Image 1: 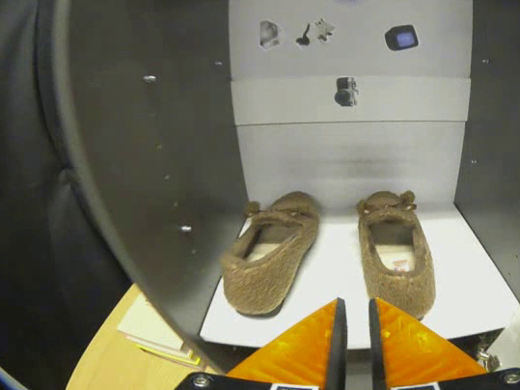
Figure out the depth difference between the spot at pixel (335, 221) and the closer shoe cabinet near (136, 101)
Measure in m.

The spot at pixel (335, 221) is farther by 0.232m.

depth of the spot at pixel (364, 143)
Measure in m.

Depth: 0.429m.

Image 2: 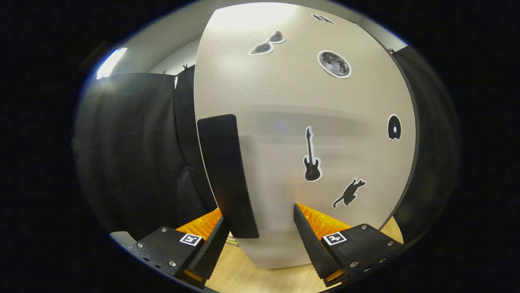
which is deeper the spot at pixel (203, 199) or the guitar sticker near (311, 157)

The more distant is the spot at pixel (203, 199).

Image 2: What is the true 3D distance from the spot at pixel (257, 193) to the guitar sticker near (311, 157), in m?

Looks like 0.070m.

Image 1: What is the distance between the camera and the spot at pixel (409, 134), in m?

The depth is 0.406m.

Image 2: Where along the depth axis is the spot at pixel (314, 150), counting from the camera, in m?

0.121m or so.

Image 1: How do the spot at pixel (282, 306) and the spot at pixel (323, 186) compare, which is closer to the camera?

Closer: the spot at pixel (282, 306)

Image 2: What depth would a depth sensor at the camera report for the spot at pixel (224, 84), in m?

0.109m.

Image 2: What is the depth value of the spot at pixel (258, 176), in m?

Close to 0.130m.

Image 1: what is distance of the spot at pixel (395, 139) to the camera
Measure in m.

That's 0.416m.

